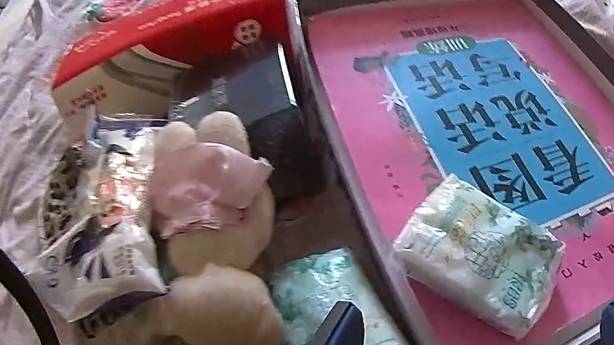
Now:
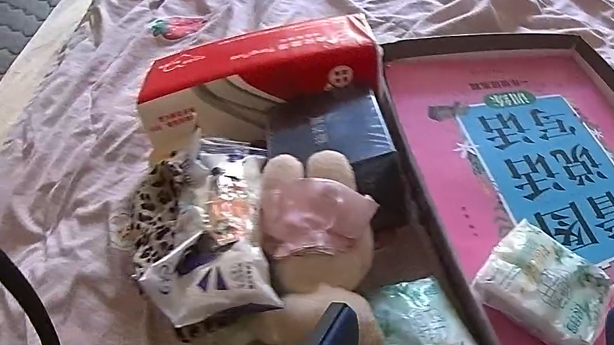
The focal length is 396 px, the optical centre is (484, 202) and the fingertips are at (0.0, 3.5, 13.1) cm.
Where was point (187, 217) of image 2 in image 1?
[79, 201]
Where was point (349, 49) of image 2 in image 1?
[256, 2]
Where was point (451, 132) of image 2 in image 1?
[378, 83]
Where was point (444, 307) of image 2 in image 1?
[357, 282]
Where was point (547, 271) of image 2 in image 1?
[477, 234]
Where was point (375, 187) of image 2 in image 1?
[279, 150]
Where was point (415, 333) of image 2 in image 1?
[320, 314]
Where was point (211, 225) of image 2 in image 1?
[99, 207]
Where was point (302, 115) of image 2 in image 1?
[206, 78]
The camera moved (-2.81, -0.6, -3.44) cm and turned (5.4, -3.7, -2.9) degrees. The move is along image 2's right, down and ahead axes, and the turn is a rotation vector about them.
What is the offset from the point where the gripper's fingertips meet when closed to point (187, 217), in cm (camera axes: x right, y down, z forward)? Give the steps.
Same point in image 1: (79, 201)
Lens distortion: too large to triangulate
Depth ≈ 14.5 cm
Right of the camera ≈ -13.8 cm
Down from the camera ≈ 0.6 cm
Offset = (right, down, depth) − fingertips = (-13.8, 0.6, 14.5) − (0.0, 3.5, 13.1) = (-13.8, -2.9, 1.4) cm
Between the fingers? no
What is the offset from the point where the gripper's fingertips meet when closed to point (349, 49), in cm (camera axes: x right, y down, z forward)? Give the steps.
Same point in image 1: (256, 2)
Lens distortion: too large to triangulate
Depth ≈ 23.5 cm
Right of the camera ≈ -8.9 cm
Down from the camera ≈ -10.1 cm
Offset = (right, down, depth) − fingertips = (-8.9, -10.1, 23.5) − (0.0, 3.5, 13.1) = (-8.9, -13.6, 10.4) cm
Between the fingers? no
